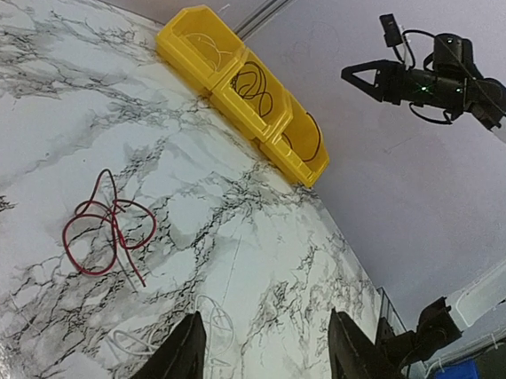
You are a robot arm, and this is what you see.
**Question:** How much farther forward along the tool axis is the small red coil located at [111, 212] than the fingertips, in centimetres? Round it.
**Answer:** 12cm

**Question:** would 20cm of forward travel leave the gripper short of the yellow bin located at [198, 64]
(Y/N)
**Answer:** Y

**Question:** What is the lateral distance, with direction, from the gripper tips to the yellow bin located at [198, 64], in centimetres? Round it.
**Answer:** left by 10cm

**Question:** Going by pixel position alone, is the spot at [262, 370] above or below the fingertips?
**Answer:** below

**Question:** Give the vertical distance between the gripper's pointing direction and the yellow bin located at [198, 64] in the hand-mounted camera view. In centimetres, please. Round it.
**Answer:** up by 6cm

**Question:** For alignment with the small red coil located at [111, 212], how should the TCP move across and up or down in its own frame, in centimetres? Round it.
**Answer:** left by 12cm / down by 3cm

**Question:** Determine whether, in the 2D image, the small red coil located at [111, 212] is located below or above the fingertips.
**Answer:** above

